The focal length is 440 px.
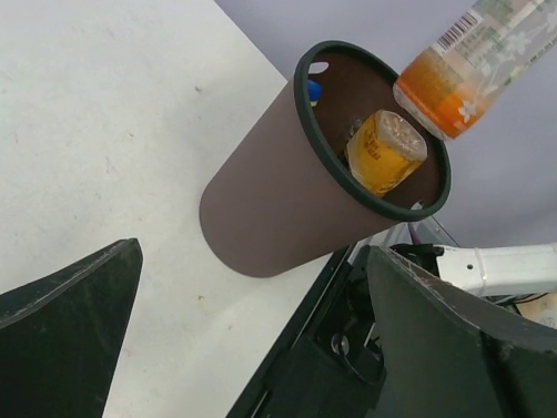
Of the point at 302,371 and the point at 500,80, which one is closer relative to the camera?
the point at 500,80

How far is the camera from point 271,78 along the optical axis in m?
0.751

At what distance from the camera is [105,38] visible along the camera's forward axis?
585 millimetres

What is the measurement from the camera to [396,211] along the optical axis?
37.1cm

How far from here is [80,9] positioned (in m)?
0.580

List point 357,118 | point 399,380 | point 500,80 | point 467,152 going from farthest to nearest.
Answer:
point 467,152, point 357,118, point 500,80, point 399,380

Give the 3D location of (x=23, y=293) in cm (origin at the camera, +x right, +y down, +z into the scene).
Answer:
(-5.7, 1.9, 9.5)

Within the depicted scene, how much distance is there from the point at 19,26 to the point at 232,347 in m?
0.468

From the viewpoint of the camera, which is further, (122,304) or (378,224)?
(378,224)

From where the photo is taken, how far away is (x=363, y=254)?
683 millimetres

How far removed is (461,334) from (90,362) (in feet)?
0.288

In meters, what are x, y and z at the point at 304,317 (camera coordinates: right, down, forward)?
(0.034, 0.144, 0.584)

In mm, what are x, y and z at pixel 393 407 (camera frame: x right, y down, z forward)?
(158, 273, 606)

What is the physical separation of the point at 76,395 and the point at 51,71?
1.707ft

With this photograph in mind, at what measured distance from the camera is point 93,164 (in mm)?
501

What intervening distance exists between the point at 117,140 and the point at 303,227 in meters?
0.269

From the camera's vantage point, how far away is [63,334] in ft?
0.313

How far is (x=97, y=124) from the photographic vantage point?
525mm

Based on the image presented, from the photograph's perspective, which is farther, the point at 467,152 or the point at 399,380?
the point at 467,152

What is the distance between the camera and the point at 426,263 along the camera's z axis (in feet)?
1.737

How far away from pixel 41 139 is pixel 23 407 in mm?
467

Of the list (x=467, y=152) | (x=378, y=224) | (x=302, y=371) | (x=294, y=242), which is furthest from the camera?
(x=467, y=152)
